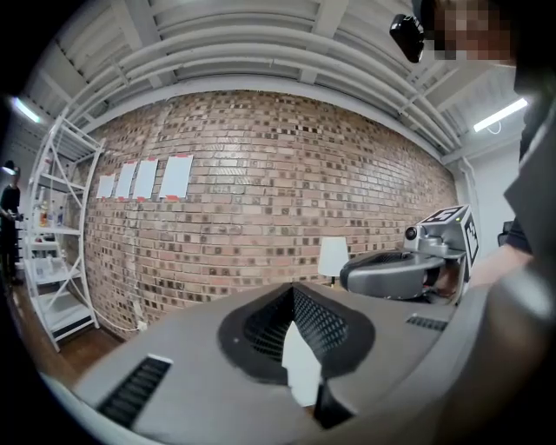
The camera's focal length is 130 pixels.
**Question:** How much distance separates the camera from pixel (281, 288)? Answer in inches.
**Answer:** That's 3.8 in.

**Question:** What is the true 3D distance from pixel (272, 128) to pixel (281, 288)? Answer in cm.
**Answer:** My estimate is 103.9 cm.

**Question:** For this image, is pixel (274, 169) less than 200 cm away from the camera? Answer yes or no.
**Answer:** yes

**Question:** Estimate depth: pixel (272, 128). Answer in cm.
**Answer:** Around 84.2 cm.

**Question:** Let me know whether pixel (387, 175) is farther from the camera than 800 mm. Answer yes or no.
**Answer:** yes

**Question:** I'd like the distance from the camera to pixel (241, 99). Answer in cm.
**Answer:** Estimated at 83.0 cm.

